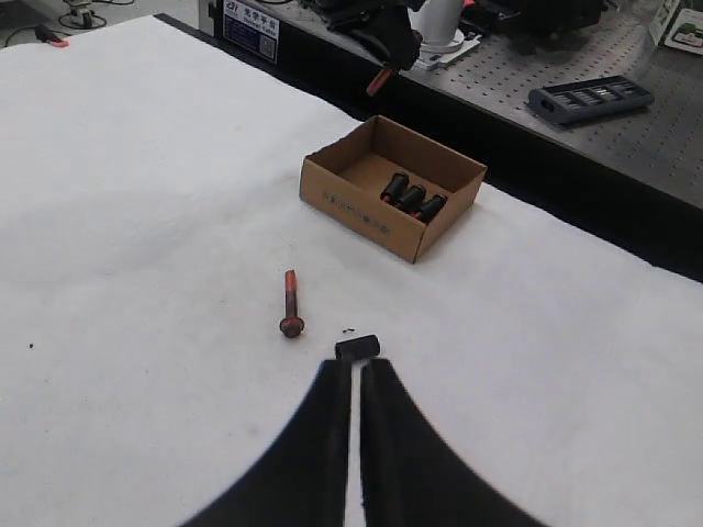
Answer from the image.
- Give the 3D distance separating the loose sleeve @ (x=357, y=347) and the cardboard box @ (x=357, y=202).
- Just about 16.5 cm.
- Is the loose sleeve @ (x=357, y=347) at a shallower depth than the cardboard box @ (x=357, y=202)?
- yes
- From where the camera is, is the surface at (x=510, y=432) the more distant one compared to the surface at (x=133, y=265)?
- no
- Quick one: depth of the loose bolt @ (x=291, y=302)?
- Its depth is about 47.1 cm.
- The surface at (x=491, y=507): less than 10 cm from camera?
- yes
